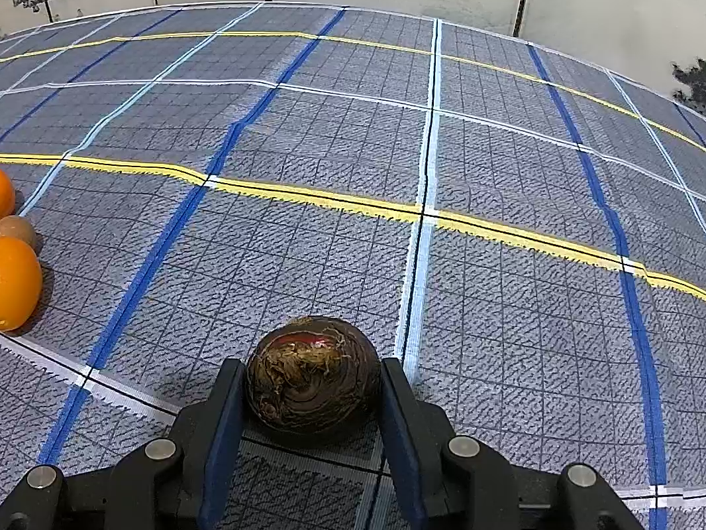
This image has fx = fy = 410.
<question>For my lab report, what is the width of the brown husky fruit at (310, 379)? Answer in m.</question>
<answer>0.037 meters wide.</answer>
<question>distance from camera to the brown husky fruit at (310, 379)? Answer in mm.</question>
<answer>Around 102 millimeters.</answer>
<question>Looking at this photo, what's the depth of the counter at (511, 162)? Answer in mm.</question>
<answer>It's roughly 203 millimeters from the lens.</answer>
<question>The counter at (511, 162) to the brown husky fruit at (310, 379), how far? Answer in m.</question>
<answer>I get 0.175 meters.</answer>
